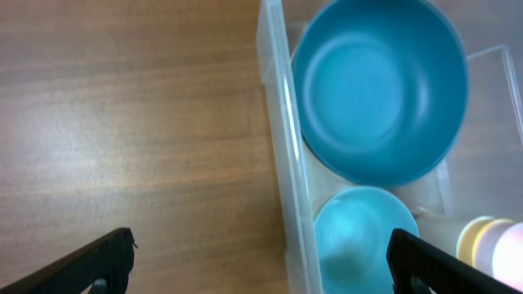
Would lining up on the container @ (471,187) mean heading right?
yes
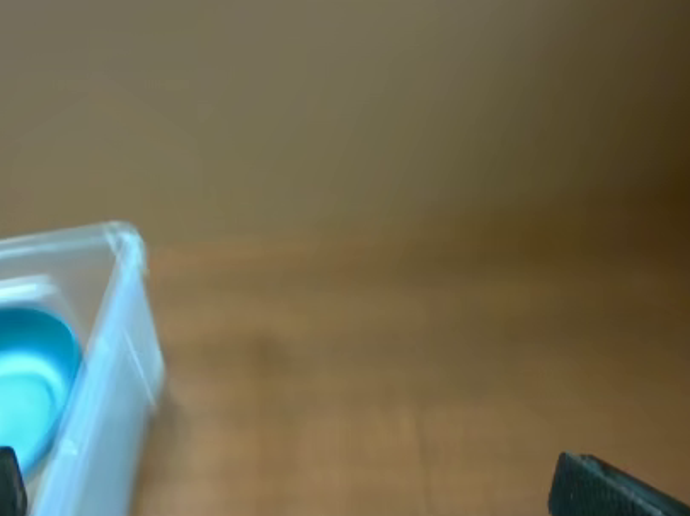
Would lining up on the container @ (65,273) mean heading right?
no
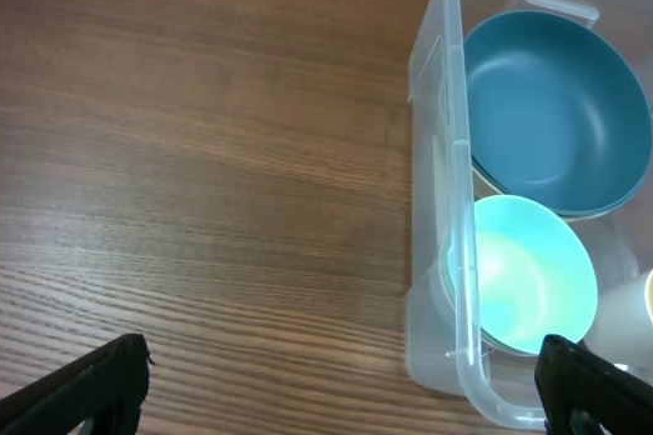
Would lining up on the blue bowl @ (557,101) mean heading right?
yes
